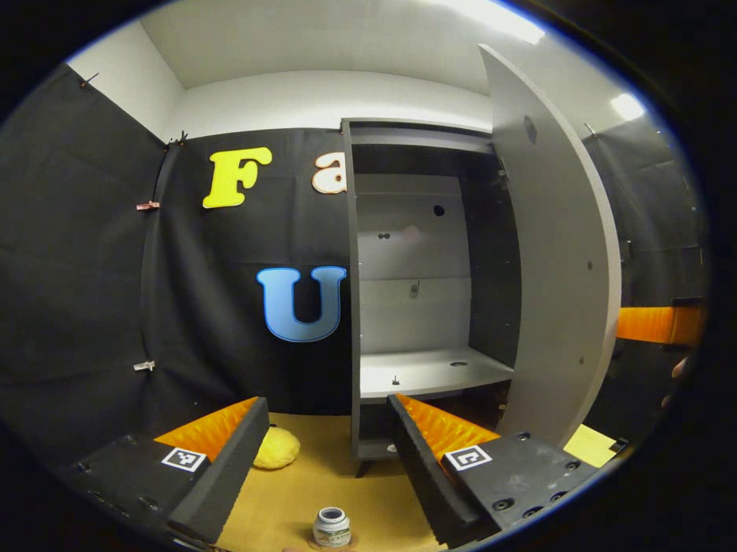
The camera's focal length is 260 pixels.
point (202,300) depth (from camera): 77.3 centimetres.
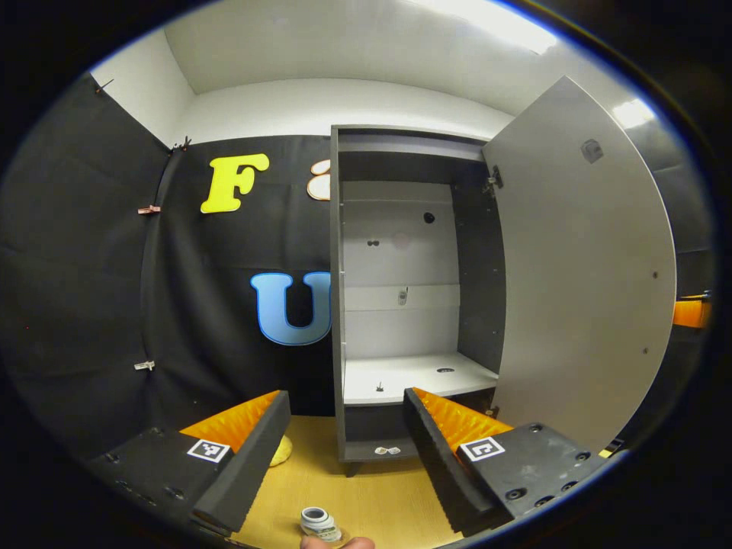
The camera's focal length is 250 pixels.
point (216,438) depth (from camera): 6.9 centimetres.
